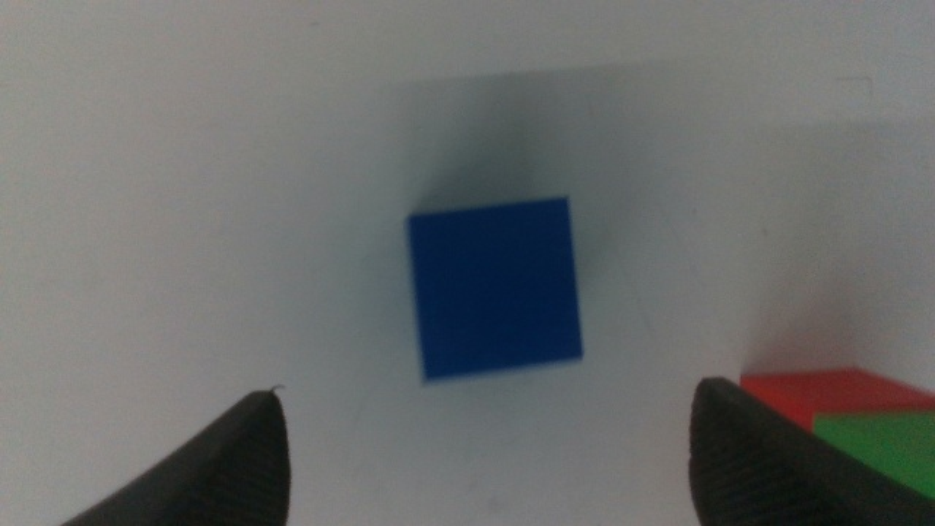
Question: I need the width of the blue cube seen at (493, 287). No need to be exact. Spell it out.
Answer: fifty-one millimetres

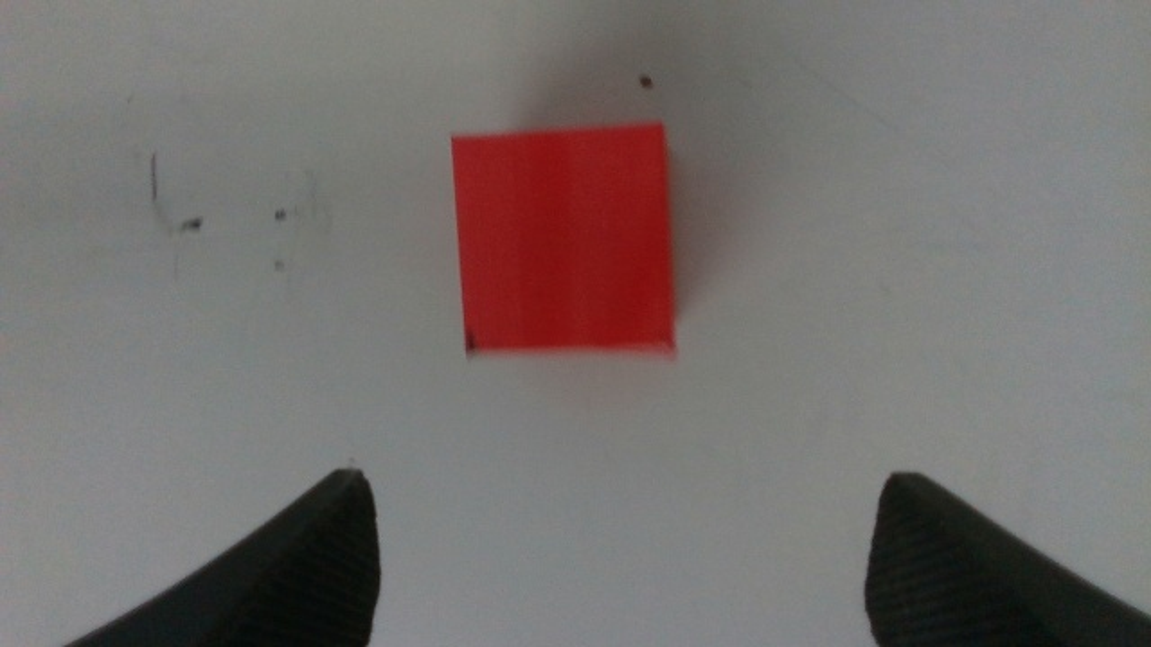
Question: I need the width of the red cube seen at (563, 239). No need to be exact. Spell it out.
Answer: forty-nine millimetres

